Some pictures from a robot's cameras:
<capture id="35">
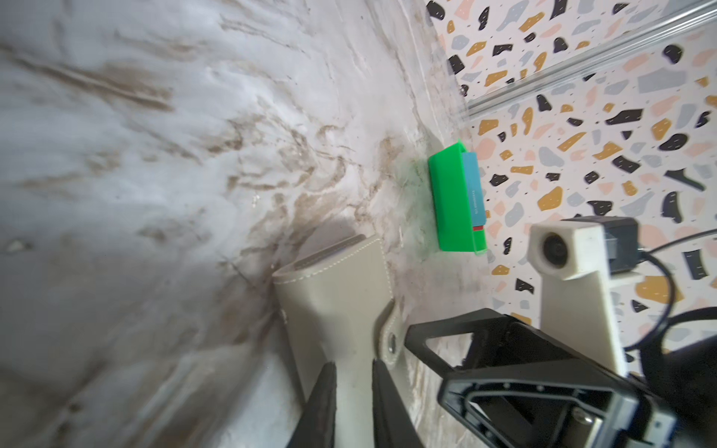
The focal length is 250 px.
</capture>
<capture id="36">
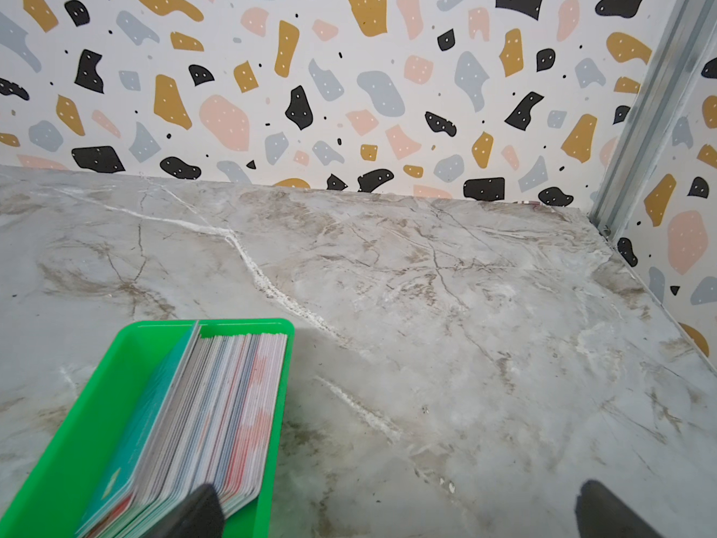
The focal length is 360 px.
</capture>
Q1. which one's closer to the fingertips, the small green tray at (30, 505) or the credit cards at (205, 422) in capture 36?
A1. credit cards

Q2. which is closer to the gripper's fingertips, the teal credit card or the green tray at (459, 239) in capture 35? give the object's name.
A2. green tray

